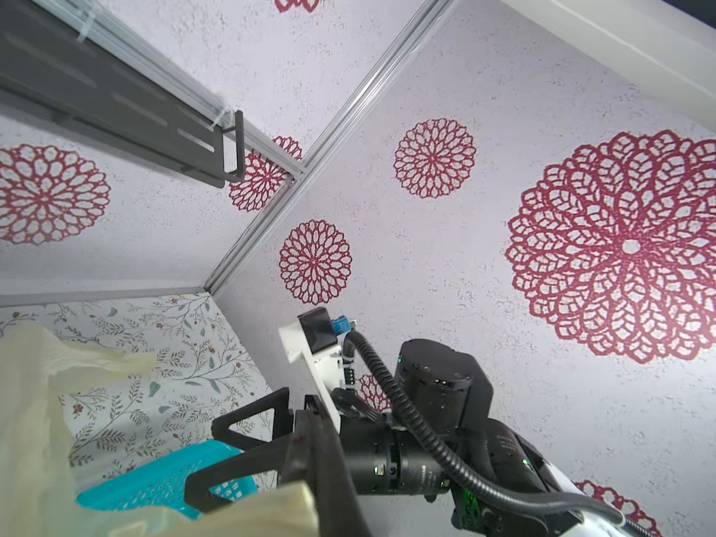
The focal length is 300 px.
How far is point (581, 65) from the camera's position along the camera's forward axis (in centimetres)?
62.7

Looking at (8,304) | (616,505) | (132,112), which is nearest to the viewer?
(132,112)

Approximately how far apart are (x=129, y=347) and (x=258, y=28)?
1.807 ft

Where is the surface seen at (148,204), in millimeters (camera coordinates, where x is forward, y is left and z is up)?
(510, 392, 112)

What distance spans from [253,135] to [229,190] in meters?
0.155

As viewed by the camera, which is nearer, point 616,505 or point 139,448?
point 139,448

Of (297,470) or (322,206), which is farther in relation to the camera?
(322,206)

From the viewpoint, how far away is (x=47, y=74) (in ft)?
0.780

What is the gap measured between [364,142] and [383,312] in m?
0.392

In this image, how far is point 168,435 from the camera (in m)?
0.452

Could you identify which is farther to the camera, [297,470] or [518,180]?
[518,180]

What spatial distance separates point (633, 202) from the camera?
1.990 ft

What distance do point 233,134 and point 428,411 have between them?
0.489m

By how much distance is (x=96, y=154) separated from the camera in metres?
0.388

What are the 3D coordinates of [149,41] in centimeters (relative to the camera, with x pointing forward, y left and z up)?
(34.2, 26.3, 26.8)

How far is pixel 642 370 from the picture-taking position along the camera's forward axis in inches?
23.61

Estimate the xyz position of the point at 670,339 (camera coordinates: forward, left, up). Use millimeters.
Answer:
(592, -529, -114)

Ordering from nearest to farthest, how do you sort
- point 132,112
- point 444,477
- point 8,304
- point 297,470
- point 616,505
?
point 297,470, point 444,477, point 132,112, point 8,304, point 616,505

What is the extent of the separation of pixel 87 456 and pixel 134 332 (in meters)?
0.222

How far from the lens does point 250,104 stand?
0.524m

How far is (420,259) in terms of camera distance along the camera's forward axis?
0.709 meters

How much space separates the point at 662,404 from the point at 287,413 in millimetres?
668

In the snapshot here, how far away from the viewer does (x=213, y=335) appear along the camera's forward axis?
687mm
